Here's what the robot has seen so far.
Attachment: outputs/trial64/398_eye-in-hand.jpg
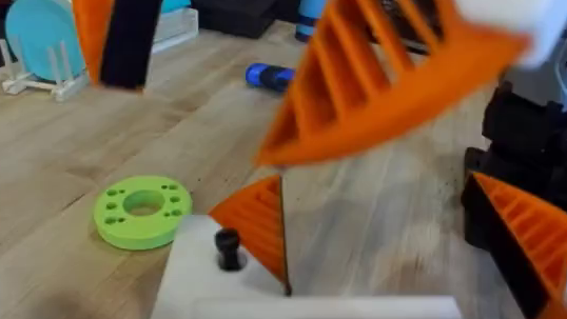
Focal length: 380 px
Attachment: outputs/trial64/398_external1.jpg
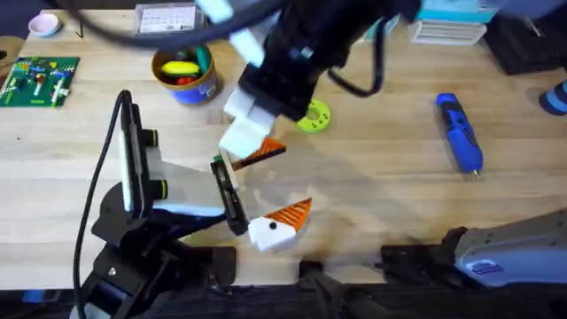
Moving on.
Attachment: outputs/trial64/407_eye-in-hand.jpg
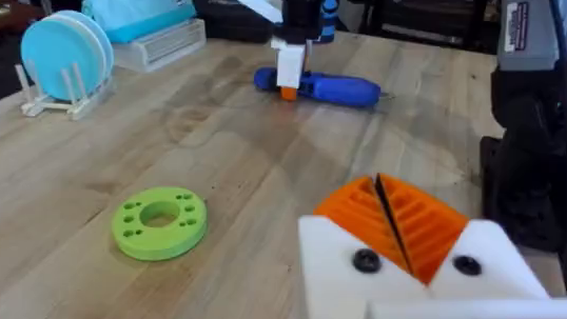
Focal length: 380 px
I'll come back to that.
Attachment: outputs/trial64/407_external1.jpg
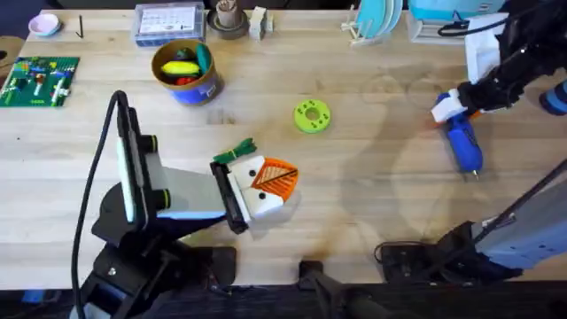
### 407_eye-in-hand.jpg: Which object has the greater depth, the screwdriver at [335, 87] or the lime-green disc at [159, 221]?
I'd go with the screwdriver.

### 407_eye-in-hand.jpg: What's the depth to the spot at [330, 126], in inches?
22.5 inches or so.

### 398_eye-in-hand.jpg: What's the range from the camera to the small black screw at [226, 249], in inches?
Close to 5.0 inches.

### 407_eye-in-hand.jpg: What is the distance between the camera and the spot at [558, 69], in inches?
Estimated at 14.0 inches.

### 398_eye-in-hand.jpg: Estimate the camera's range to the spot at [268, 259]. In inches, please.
Somewhere near 5.5 inches.

